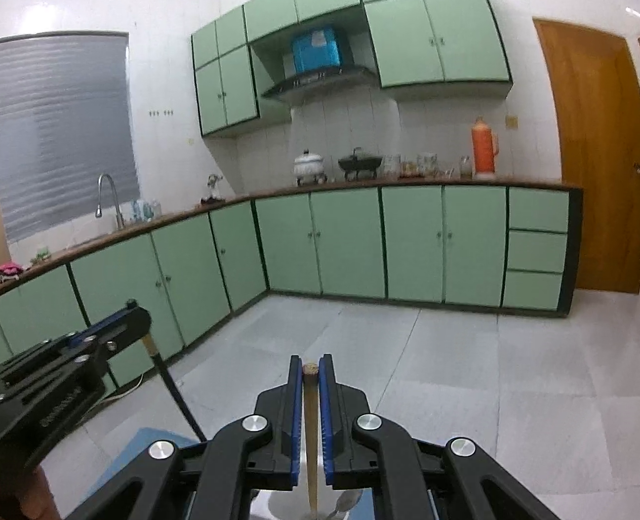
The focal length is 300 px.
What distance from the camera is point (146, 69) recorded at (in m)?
1.735

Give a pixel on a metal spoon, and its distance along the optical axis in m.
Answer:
[344, 503], 0.191 m

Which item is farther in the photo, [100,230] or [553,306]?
[100,230]

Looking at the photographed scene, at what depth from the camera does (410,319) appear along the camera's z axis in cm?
171.0

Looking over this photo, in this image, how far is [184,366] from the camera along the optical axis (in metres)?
1.482

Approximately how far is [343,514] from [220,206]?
1.903 meters

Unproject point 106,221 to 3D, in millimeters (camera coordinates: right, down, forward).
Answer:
(-1384, -283, 1618)

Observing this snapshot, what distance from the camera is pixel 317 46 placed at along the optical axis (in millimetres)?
1778

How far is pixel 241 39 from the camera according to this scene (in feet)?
6.034

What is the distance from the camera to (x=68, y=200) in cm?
136.1

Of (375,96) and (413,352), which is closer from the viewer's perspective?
(413,352)

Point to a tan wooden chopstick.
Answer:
(311, 449)

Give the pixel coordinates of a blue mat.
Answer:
(137,449)

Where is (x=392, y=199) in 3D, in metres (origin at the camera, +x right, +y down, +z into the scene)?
(0.417, -0.352, 1.688)

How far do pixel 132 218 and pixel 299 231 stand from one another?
1.181 m

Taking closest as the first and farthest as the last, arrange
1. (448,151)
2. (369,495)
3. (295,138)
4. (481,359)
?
1. (369,495)
2. (481,359)
3. (448,151)
4. (295,138)

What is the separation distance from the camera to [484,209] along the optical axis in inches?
57.10

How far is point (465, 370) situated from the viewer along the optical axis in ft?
3.903

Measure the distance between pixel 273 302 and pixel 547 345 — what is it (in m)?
1.833

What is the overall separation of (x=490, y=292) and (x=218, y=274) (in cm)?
167.2
